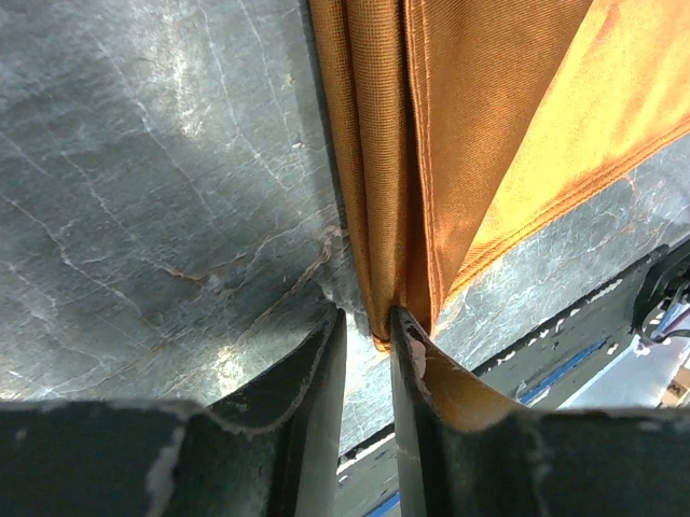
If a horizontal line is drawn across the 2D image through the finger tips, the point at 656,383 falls below it.
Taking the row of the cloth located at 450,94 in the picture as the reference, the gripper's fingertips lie below it.
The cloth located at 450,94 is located 7.2 cm from the end effector's fingertips.
